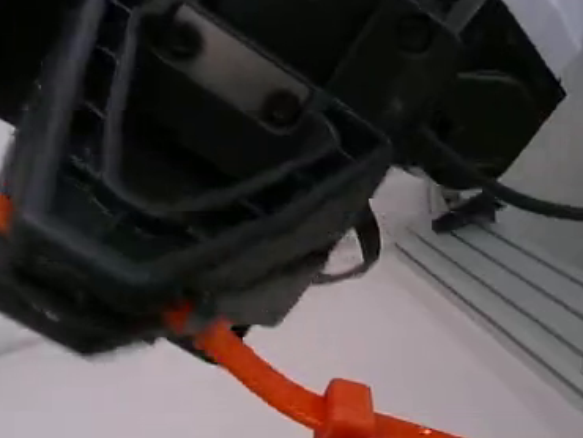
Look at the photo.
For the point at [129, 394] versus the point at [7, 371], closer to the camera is the point at [129, 394].
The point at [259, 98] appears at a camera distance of 0.12 m.
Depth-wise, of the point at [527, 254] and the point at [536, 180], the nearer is the point at [527, 254].
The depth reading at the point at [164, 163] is 0.11 m.
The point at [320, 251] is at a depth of 0.11 m.
